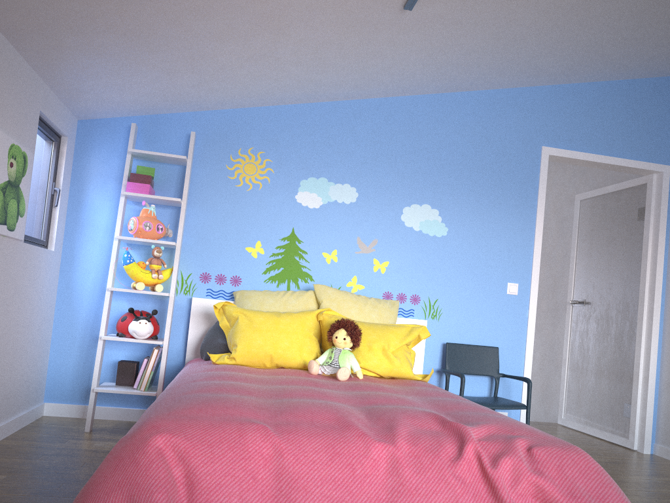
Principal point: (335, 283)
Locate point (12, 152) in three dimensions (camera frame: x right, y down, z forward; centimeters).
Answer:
(-149, -60, 266)

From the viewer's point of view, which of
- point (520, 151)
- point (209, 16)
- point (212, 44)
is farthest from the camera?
point (520, 151)

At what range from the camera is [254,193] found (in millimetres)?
3809

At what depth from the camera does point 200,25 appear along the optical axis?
8.60 ft

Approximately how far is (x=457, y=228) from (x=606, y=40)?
4.71ft

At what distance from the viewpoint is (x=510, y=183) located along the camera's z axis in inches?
162

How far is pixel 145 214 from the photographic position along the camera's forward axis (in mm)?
3476

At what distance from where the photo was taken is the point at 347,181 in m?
3.92

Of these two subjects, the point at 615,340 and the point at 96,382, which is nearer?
the point at 96,382

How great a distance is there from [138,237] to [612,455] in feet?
11.4

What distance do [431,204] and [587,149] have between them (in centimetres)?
126

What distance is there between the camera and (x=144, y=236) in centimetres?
345

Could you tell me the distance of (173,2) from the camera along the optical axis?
2399mm

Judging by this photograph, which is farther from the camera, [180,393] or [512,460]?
[180,393]

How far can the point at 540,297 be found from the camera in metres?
6.04

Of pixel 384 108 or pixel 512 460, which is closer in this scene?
pixel 512 460

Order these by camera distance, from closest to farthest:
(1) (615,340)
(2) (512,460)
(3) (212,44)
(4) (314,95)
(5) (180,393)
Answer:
(2) (512,460) → (5) (180,393) → (3) (212,44) → (4) (314,95) → (1) (615,340)

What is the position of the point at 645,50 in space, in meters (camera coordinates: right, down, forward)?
(1.99, -1.49, 3.71)

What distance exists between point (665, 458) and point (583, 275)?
1.63 m

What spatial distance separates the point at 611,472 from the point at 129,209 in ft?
11.1

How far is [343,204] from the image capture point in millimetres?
3904

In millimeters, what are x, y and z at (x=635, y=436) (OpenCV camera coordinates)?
(2218, 1128, 4273)

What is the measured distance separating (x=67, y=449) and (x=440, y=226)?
2.65m
